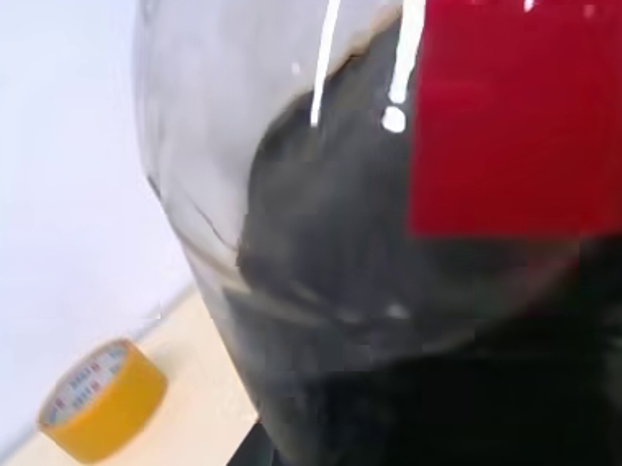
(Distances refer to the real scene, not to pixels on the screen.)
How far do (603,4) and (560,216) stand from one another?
1.50 inches

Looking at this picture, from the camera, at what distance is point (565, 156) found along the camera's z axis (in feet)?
0.250

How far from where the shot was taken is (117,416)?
0.471 metres

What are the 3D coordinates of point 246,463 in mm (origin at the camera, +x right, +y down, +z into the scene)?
(-7, 26, 72)

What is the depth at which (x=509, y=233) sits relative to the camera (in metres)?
0.066

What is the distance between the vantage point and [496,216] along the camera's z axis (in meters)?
0.069

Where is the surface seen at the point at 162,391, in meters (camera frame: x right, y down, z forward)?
(-0.111, 0.121, 0.492)

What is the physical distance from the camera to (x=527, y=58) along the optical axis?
0.257ft

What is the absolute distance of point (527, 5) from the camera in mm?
81

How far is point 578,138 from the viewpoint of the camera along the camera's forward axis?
0.262 feet

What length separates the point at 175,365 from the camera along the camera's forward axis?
1.729 feet

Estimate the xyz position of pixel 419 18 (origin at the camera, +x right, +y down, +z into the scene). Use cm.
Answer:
(1.6, -3.0, 9.4)

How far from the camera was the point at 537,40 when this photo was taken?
80 mm
